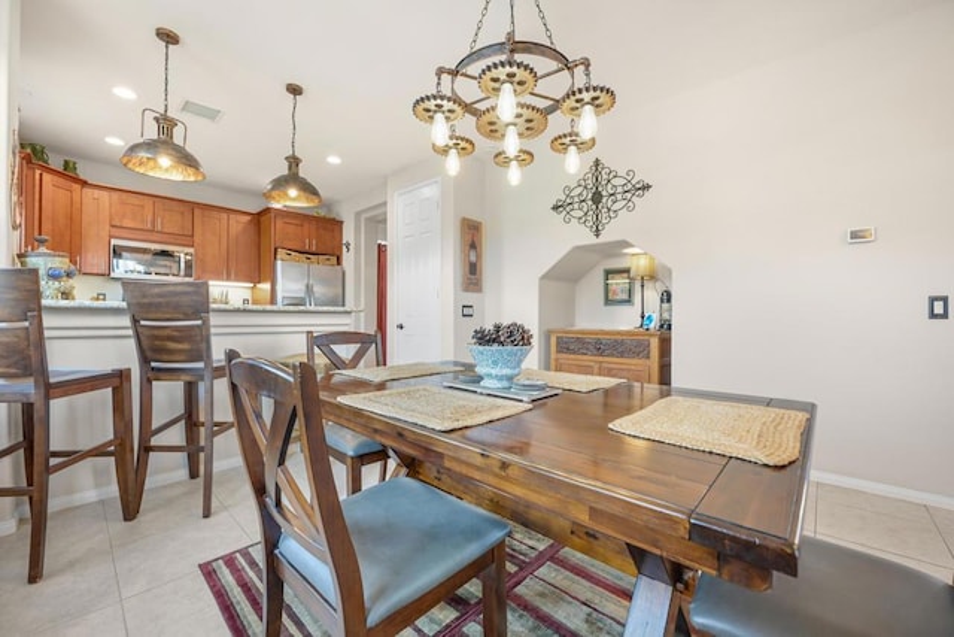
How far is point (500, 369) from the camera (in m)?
1.296
